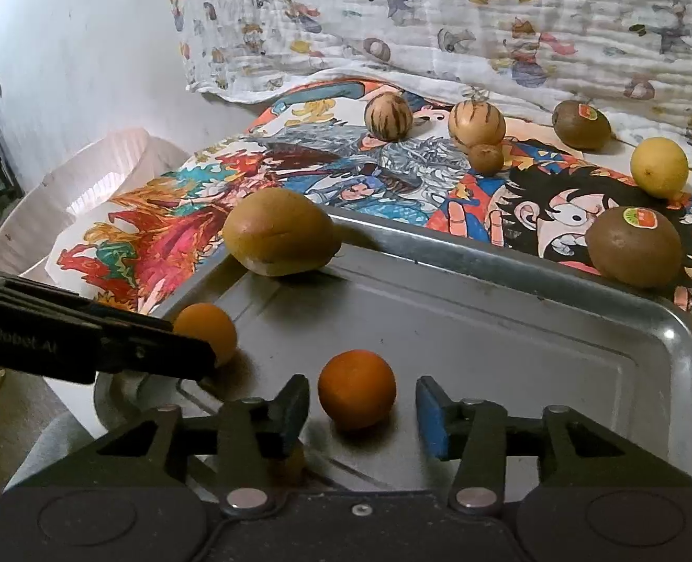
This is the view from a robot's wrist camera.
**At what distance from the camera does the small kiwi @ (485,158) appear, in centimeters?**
Approximately 29.3 centimeters.

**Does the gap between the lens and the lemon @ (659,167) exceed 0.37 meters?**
no

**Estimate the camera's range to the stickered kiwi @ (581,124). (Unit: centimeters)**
Estimated at 30.8 centimeters.

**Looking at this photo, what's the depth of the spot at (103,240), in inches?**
10.6 inches.

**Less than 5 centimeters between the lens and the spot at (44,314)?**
no

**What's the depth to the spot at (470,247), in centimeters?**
That's 22.7 centimeters.

